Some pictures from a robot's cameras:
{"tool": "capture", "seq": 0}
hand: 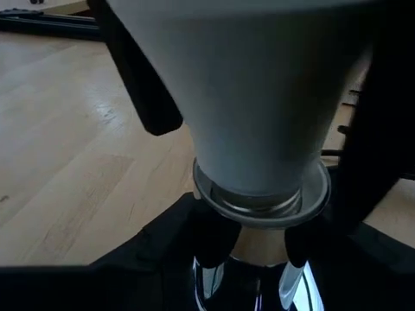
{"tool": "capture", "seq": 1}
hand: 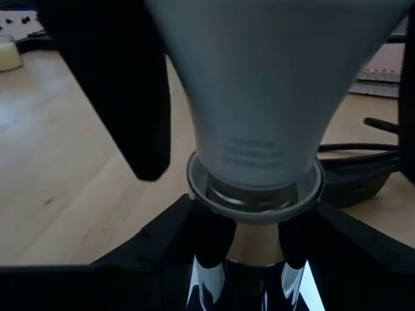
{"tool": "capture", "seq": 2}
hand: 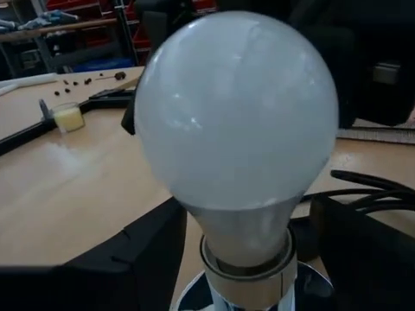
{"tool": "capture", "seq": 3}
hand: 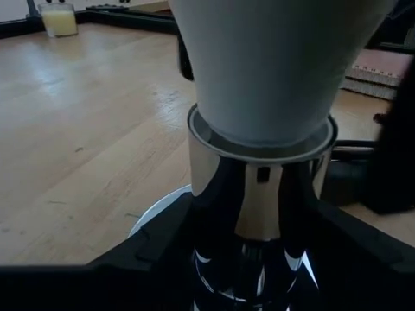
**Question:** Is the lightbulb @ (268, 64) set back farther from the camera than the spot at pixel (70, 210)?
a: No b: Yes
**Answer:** a

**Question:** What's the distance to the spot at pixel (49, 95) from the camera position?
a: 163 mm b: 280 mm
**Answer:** b

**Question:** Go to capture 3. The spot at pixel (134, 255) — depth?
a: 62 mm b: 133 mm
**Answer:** a

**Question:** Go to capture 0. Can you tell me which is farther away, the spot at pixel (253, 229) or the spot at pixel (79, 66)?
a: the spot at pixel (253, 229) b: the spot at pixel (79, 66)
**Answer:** b

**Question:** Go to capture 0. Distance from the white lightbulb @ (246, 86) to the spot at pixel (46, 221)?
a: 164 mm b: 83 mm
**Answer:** a

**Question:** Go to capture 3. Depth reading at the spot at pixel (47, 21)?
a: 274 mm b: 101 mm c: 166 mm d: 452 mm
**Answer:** d

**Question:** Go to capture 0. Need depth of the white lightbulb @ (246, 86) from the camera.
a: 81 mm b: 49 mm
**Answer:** b

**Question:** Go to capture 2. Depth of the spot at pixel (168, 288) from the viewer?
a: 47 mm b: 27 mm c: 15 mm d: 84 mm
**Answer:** d

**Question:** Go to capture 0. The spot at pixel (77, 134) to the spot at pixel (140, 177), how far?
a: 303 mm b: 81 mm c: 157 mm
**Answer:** b

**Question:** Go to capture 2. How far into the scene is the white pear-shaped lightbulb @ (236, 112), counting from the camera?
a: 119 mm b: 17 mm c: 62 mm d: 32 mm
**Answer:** c

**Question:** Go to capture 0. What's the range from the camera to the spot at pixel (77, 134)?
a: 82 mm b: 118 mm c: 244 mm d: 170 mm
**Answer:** c

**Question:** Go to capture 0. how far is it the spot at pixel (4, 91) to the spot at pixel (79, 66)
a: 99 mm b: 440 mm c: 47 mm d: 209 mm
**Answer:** a

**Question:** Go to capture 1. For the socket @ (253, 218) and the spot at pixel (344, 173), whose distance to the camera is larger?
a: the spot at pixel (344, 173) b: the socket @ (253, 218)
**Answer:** a

